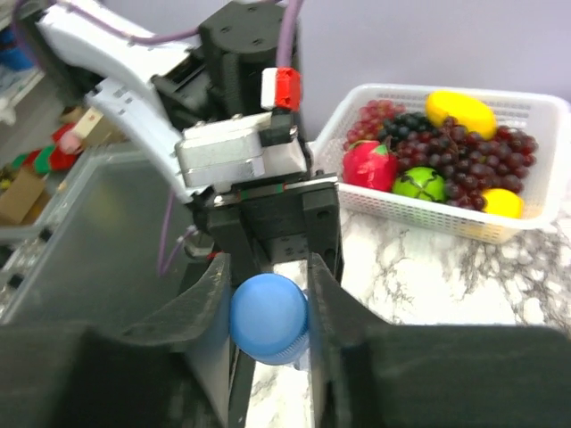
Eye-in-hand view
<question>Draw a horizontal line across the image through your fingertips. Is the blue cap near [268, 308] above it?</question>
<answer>No.</answer>
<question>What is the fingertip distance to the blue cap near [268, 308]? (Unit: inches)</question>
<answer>Close to 1.1 inches.</answer>
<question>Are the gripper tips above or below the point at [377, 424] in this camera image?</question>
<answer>In the camera image, the gripper tips are above the point at [377, 424].</answer>
